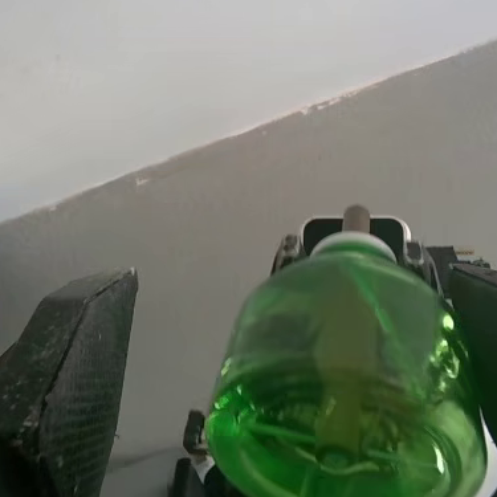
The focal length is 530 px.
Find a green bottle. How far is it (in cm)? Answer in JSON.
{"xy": [345, 424], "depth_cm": 8.1}
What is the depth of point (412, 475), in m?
0.08
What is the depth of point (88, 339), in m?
0.07
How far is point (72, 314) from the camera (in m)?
0.07
